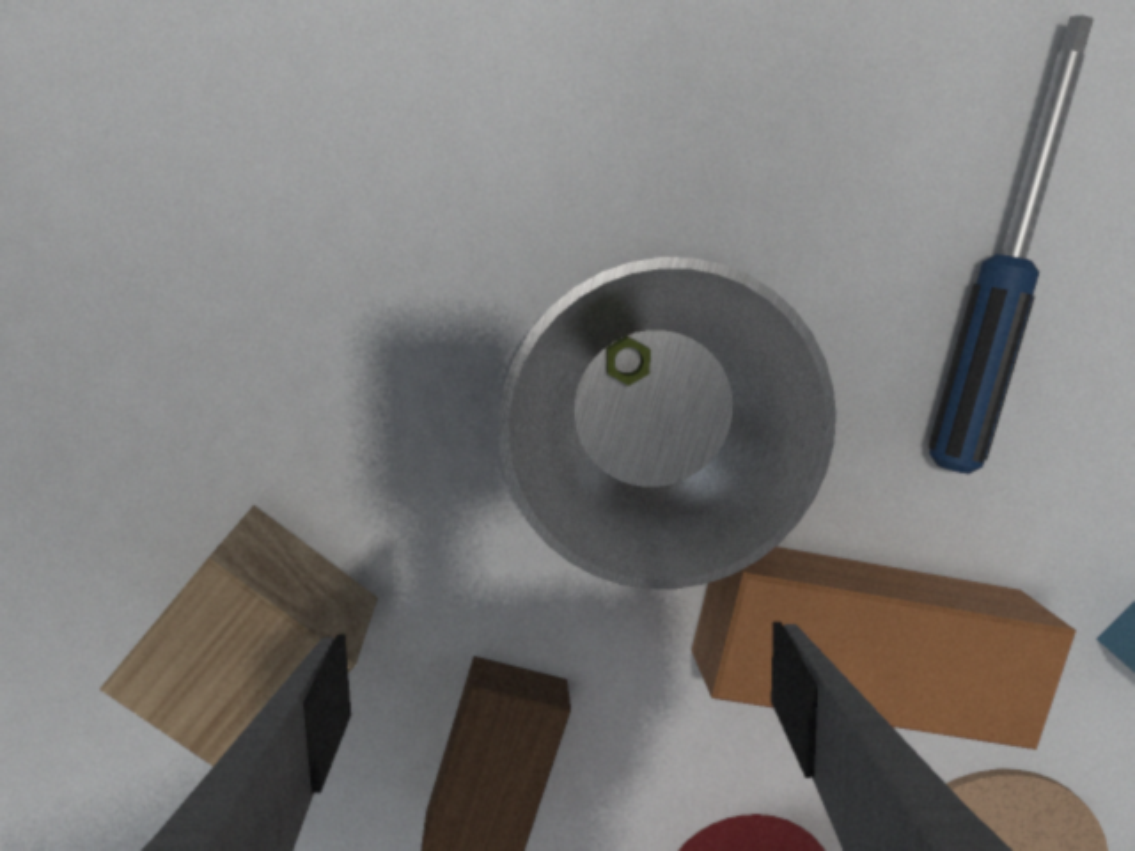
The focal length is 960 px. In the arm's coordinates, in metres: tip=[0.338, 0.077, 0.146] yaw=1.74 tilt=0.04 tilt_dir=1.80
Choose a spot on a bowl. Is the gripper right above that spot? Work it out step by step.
Bowl: pixel (671, 435)
Where the gripper would land: (533, 448)
Offset right in the picture ≈ 0.044 m
Offset up in the picture ≈ 0.000 m
Picture right, in the arm's axes = (cos(yaw), sin(yaw)) = (cos(1.74), sin(1.74)) = (-0.168, 0.986)
Picture up, in the arm's axes = (-sin(yaw), cos(yaw)) = (-0.986, -0.168)
Move = offset right × picture right + offset up × picture up = 0.044 × (-0.168, 0.986) + 0.000 × (-0.986, -0.168) = (-0.007, 0.043) m
Target = tip + move = (0.338, 0.077) + (-0.007, 0.043) = (0.331, 0.120) m
Length of the move = √((-0.007)² + 0.043²) = 0.044 m
Lined up (within 0.02 m)? 0.044 ≥ 0.02, so no
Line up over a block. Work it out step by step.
Block: pixel (238, 635)
Where the gripper would land: (533, 448)
Offset right in the picture ≈ -0.082 m
Offset up in the picture ≈ -0.042 m
Picture right, in the arm's axes = (cos(yaw), sin(yaw)) = (cos(1.74), sin(1.74)) = (-0.168, 0.986)
Picture up, in the arm's axes = (-sin(yaw), cos(yaw)) = (-0.986, -0.168)
Move = offset right × picture right + offset up × picture up = -0.082 × (-0.168, 0.986) + (-0.042) × (-0.986, -0.168) = (0.055, -0.074) m
Target = tip + move = (0.338, 0.077) + (0.055, -0.074) = (0.393, 0.003) m
Length of the move = √(0.055² + (-0.074)²) = 0.092 m
Lined up already (within 0.02 m)? 0.092 ≥ 0.02, so no
